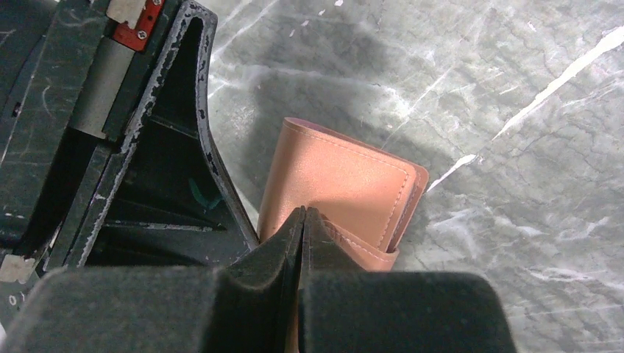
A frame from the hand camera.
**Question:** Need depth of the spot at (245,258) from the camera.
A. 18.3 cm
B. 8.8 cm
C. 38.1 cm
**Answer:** B

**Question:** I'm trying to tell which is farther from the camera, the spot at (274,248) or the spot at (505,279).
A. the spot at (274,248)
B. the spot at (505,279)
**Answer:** B

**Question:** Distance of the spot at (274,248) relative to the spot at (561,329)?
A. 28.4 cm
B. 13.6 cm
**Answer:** B

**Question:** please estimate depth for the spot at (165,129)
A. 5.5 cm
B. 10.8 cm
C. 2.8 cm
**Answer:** B

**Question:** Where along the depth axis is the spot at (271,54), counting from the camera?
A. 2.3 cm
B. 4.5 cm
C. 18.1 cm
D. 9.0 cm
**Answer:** C

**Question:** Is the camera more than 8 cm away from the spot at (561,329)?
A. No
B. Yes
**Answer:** B

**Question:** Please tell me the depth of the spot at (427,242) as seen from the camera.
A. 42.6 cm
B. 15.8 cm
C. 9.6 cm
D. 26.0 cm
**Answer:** B

